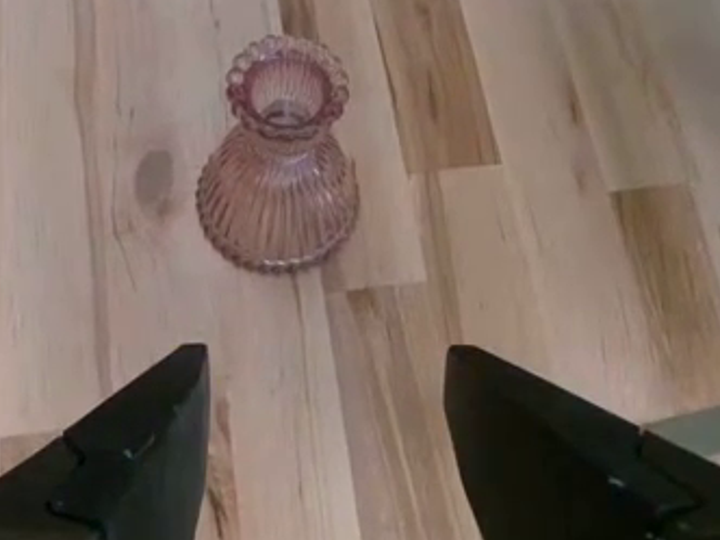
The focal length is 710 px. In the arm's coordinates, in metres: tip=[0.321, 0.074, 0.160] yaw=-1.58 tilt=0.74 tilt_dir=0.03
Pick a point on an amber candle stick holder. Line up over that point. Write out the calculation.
Amber candle stick holder: at (276, 185)
Where the gripper would land: (314, 470)
Error right in the picture: about -0.013 m
Error up in the picture: about 0.098 m
Picture right, in the arm's axes = (cos(yaw), sin(yaw)) = (cos(-1.58), sin(-1.58)) = (-0.009, -1.000)
Picture up, in the arm's axes = (-sin(yaw), cos(yaw)) = (1.000, -0.009)
Move = error right * picture right + error up * picture up = -0.013 * (-0.009, -1.000) + 0.098 * (1.000, -0.009) = (0.098, 0.012) m
Goal = tip + move = (0.321, 0.074) + (0.098, 0.012) = (0.419, 0.086) m
Distance to move = sqrt(0.098^2 + 0.012^2) = 0.099 m
Lined up before moving (within 0.02 m)? 0.099 >= 0.02, so no
